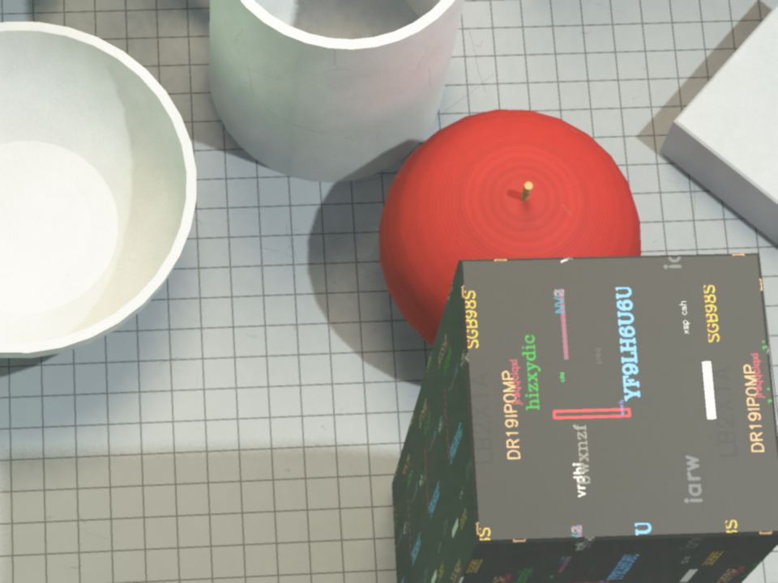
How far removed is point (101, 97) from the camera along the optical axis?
0.84m

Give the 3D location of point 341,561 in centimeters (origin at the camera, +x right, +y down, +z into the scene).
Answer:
(-1.5, 8.6, 81.9)

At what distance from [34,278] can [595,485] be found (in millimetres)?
289

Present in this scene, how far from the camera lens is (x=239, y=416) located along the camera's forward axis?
0.83 metres

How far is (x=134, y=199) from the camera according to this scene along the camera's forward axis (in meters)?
0.84

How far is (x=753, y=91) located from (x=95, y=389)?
0.781ft

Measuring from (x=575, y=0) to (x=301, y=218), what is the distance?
0.411 ft

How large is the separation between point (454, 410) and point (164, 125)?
0.731 ft

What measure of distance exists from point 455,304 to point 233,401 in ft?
0.70

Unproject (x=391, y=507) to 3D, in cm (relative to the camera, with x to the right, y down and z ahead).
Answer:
(0.1, 6.9, 82.6)

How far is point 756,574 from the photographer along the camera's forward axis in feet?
2.72

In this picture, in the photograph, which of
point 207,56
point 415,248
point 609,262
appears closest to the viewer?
point 609,262

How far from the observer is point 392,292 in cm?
81.0

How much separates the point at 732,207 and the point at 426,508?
205 millimetres

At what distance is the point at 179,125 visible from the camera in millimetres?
816

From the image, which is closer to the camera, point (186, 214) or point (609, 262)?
point (609, 262)

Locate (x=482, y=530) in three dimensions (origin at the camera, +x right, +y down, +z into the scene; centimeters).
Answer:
(2.2, 5.6, 60.0)

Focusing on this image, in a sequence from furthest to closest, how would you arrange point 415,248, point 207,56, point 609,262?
point 207,56 > point 415,248 > point 609,262

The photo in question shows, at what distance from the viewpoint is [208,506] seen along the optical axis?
2.696ft

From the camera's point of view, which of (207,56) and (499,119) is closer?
(499,119)

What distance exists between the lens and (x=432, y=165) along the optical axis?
0.79 meters

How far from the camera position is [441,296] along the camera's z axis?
2.584ft
